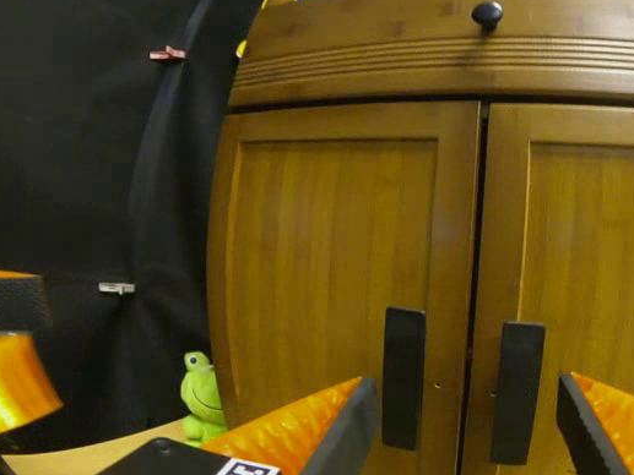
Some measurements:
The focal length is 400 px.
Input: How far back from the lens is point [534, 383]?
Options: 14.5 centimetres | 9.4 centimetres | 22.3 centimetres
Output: 22.3 centimetres
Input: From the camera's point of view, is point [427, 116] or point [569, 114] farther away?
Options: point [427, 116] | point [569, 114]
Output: point [427, 116]
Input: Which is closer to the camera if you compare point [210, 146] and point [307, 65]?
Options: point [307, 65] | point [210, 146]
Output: point [307, 65]
